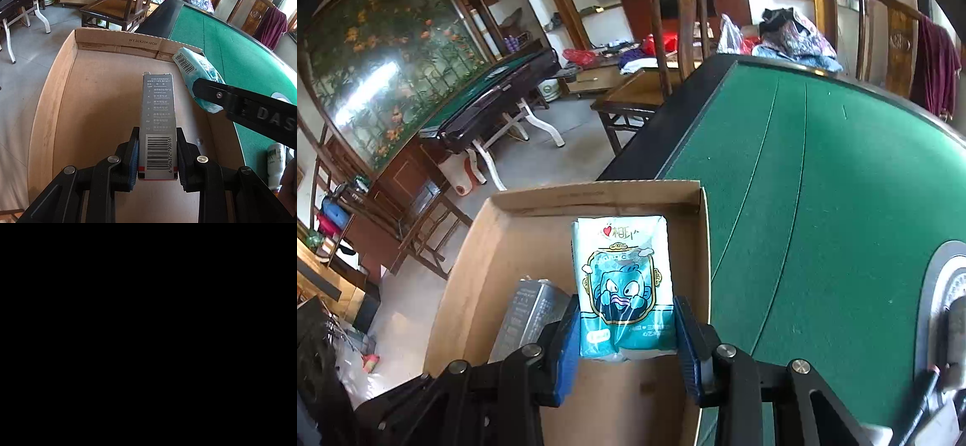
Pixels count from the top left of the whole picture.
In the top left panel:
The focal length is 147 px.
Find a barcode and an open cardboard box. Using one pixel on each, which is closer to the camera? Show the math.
Barcode: at (158, 153), depth ≈ 9.5 cm
Open cardboard box: at (63, 108), depth ≈ 13.9 cm
Depths: 9.5 < 13.9
Closer to the camera: barcode
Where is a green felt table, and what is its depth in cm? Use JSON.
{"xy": [230, 47], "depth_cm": 37.9}
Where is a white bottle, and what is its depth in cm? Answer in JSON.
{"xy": [275, 163], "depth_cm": 16.1}
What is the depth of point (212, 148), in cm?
17.3
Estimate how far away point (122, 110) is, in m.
0.162
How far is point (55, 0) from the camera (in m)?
1.648
